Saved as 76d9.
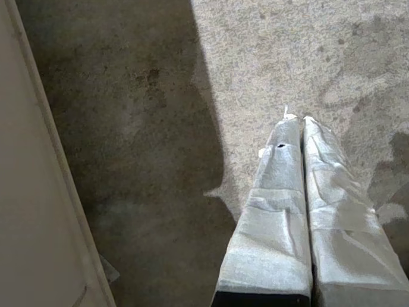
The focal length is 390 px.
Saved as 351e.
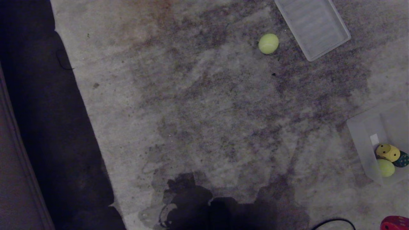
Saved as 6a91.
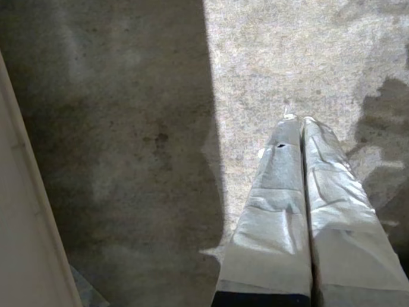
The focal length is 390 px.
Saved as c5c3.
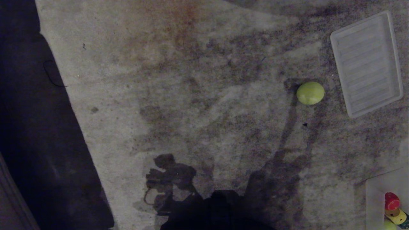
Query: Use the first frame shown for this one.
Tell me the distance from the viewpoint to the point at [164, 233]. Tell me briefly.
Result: It's roughly 55.3 centimetres from the lens.
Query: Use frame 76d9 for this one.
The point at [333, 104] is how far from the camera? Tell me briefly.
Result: I'd say 47.0 centimetres.
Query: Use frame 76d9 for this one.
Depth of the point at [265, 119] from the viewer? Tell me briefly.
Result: It's about 49.1 centimetres away.
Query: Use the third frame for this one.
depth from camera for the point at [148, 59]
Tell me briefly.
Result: 43.9 centimetres.
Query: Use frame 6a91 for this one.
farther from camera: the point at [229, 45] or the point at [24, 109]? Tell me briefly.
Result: The point at [24, 109] is farther.
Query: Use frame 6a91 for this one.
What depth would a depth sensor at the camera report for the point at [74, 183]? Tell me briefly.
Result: Maybe 52.5 centimetres.
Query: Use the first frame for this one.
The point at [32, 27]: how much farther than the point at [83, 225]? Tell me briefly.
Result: It's 10.9 centimetres deeper.
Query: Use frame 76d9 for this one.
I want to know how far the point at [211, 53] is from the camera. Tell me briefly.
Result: The camera is 48.5 centimetres from the point at [211, 53].
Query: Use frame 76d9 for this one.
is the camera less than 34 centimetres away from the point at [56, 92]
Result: No
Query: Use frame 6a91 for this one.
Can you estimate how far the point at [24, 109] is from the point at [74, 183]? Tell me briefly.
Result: Roughly 10.8 centimetres in a straight line.
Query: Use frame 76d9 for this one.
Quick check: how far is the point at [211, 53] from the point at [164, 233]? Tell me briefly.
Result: Estimated: 25.4 centimetres.
